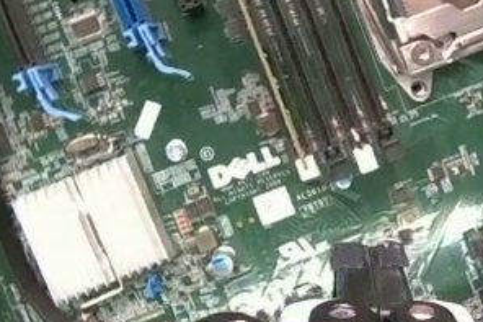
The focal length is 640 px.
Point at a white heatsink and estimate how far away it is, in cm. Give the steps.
Pixel: (92, 226)
Edges: (34, 256), (152, 205)
Size in the image = sqrt((152 - 34)^2 + (256 - 205)^2) = 129 px
Actual size: about 4.5 cm
Distance from the camera = focal length * actual size / size in the image = 640 * 4.5 / 129 = 22.3 cm
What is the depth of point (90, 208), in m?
0.229
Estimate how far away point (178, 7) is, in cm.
24.0
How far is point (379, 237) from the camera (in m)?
0.246
